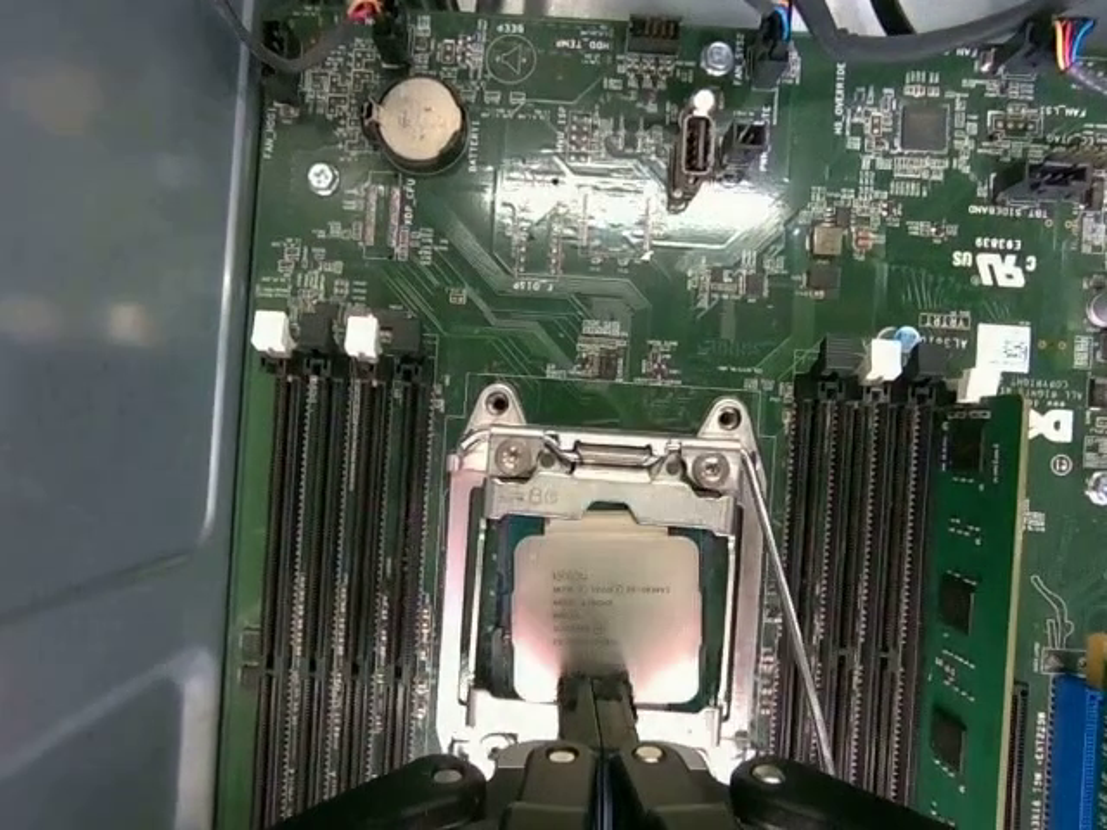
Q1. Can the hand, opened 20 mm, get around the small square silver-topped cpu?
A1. No

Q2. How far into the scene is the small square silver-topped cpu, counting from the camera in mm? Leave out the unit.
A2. 153

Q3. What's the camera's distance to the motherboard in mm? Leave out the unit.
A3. 167

